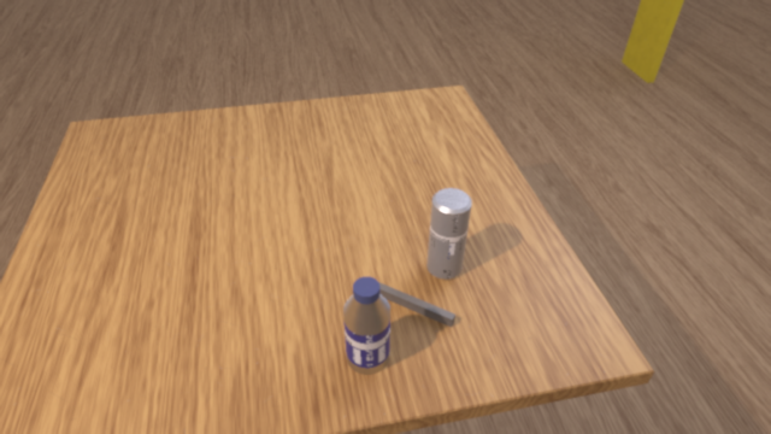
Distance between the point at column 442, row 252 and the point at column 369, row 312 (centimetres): 18.5 cm
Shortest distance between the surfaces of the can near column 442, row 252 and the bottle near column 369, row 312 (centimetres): 13.6 cm
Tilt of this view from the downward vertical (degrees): 49°
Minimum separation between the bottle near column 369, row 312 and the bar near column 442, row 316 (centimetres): 6.6 cm
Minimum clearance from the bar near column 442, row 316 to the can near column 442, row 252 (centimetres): 5.8 cm
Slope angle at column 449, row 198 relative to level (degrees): 0°
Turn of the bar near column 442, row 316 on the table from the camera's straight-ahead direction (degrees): 62°
